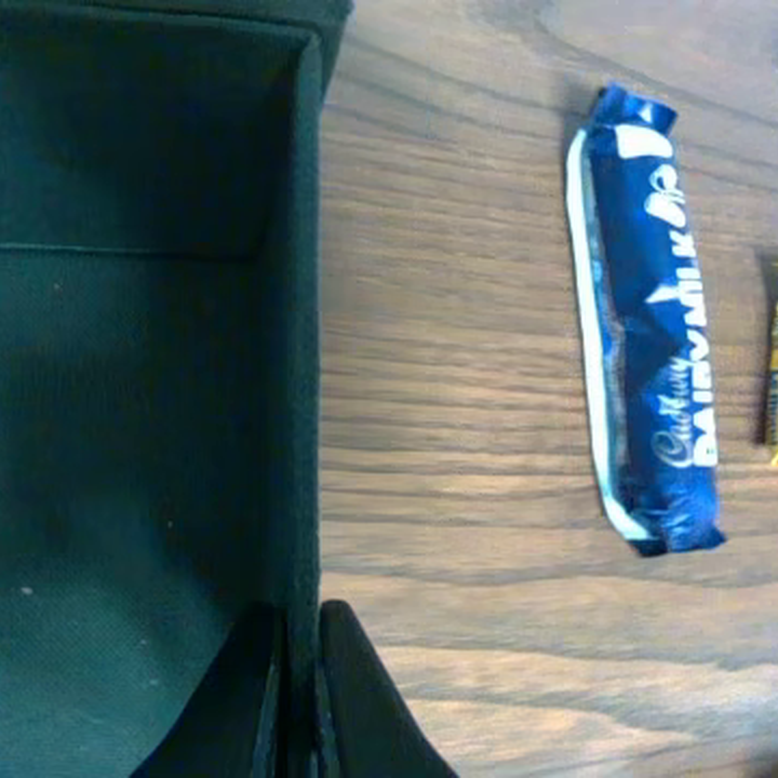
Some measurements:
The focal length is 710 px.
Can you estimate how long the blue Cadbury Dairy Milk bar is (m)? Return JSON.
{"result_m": 0.155}
